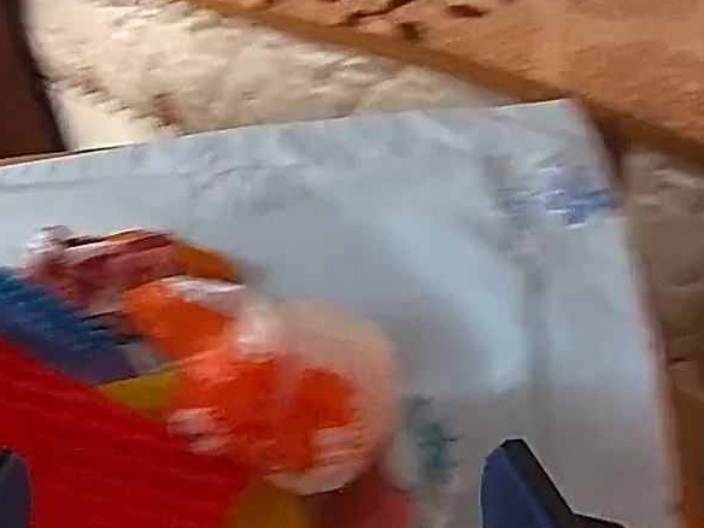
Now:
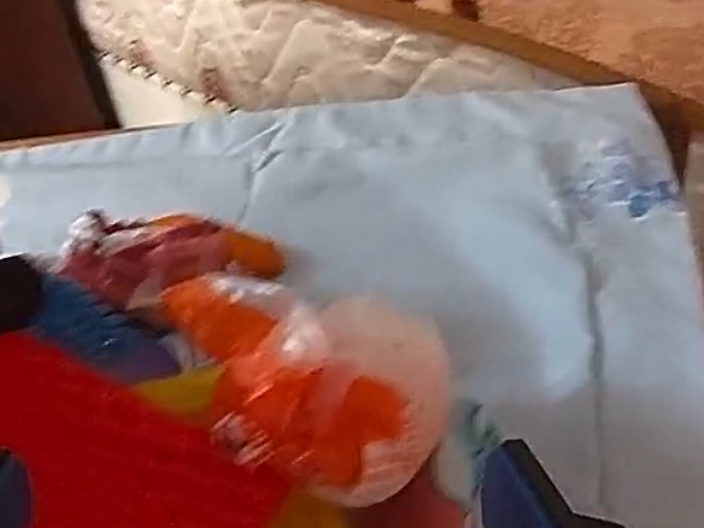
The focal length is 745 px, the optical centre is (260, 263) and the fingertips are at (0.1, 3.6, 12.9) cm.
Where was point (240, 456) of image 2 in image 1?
[199, 446]
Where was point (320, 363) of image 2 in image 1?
[275, 354]
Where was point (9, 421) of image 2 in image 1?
out of view
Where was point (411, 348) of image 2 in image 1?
[360, 347]
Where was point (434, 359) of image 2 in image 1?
[383, 358]
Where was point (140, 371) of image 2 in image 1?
[102, 374]
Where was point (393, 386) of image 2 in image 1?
[344, 380]
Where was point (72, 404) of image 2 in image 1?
[42, 404]
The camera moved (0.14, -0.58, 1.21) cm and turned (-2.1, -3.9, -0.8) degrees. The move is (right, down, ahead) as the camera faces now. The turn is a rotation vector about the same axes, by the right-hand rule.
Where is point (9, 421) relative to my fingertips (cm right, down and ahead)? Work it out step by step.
In image 1: out of view, so can't triangulate
Depth by eye ≈ 16.6 cm
Right of the camera ≈ -5.9 cm
Down from the camera ≈ 3.7 cm
From the fingertips = (right, down, depth) − fingertips = (-5.9, 3.7, 16.6) − (0.1, 3.6, 12.9) = (-6.0, 0.1, 3.7) cm
If I closed now, would that point be between the fingertips? no
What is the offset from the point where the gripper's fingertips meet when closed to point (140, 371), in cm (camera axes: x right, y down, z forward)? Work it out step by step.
In image 1: (102, 374)
Lens distortion: small
Without the rotation = (102, 374) rotated by (2.1, 3.9, 0.8) degrees = (154, 343)
Shift in y = 343 − 371 = -28 px
Pixels from centre = 343 − 263 = 80 px
Depth = (focal length × move down − pixels from centre × move ahead) ÷ shift = (745 × (-0.58) − 80 × 1.21) ÷ (-28) = (-432.1 − 96.8) ÷ (-28) = -528.9 ÷ (-28) = 18.9 cm
Right of the camera = (x − centre x) × depth ÷ focal length = (140 − 260) × 18.9 ÷ 745 = -3.0 cm
Down from the camera = (y − centre y) × depth ÷ focal length = (371 − 263) × 18.9 ÷ 745 = 2.7 cm
From the fingertips = (right, down, depth) − fingertips = (-3.0, 2.7, 18.9) − (0.1, 3.6, 12.9) = (-3.1, -0.9, 6.0) cm
If I closed now, would that point be between the fingertips? no
